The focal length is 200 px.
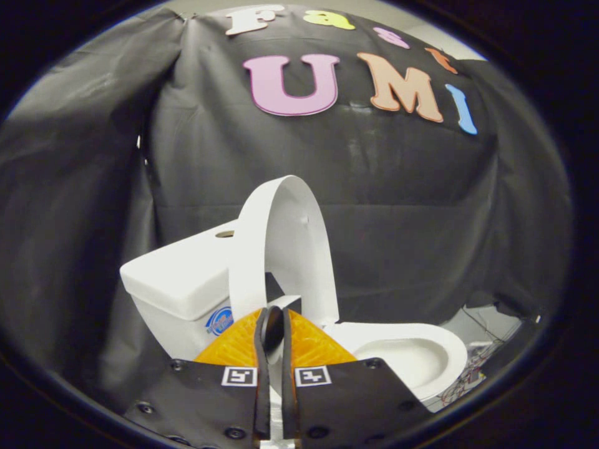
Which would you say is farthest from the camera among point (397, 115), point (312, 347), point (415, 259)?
point (415, 259)

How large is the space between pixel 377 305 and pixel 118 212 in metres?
0.911

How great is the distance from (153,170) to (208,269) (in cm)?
54.1

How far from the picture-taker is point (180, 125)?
1.641 ft

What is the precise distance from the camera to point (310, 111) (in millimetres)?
541

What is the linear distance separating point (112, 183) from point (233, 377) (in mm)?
534

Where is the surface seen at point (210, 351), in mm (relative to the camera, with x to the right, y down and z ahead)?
(-43, 73, 76)

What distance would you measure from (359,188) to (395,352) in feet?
1.783

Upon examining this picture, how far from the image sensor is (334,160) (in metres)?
0.591

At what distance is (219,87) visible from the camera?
1.631 ft

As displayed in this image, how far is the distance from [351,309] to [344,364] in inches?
28.09

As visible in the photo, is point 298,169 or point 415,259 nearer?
point 298,169

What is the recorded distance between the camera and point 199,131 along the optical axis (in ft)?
1.708

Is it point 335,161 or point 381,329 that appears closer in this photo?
point 381,329

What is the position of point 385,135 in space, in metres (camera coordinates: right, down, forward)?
(0.287, -0.334, 0.571)

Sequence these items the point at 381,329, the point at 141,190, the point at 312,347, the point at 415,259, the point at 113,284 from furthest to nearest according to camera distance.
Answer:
the point at 415,259
the point at 141,190
the point at 381,329
the point at 113,284
the point at 312,347

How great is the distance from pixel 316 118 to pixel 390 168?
29.6 cm

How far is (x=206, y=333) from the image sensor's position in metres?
0.145

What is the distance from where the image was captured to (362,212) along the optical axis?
24.85 inches

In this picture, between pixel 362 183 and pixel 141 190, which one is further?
pixel 362 183

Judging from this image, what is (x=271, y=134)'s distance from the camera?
55.7cm

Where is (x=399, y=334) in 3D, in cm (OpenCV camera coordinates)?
(24.2, 28.9, 37.2)

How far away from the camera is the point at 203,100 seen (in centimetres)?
49.9
